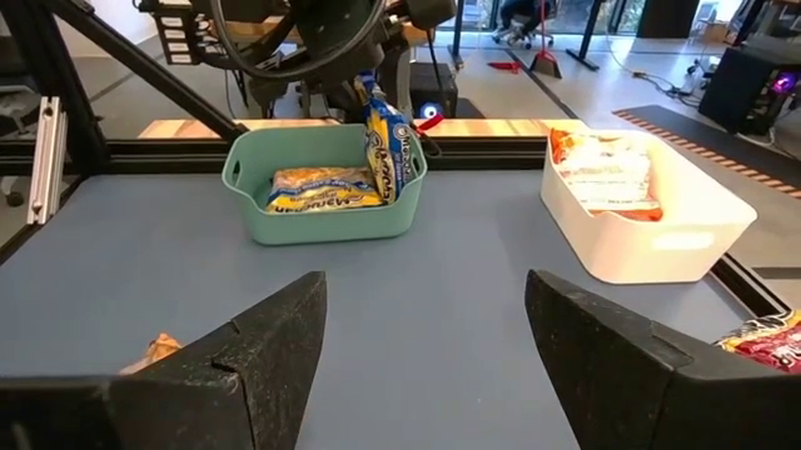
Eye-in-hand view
### Imagine the robot picked up the green bin at x=268, y=150 and placed it at the red Maruchan noodle packet at x=766, y=339. Would it have moved the object closer to the camera or farther from the camera?
closer

### Would the red Maruchan noodle packet at x=766, y=339 need to move right to be level horizontally with the gripper, the gripper staying put? Answer yes or no.
no

### To get to the red Maruchan noodle packet at x=766, y=339, what vertical direction in the photo does the green bin at x=268, y=150 need to move in?
down

### right or left: where does the green bin at x=268, y=150 have to go to get to the red Maruchan noodle packet at x=766, y=339?
right

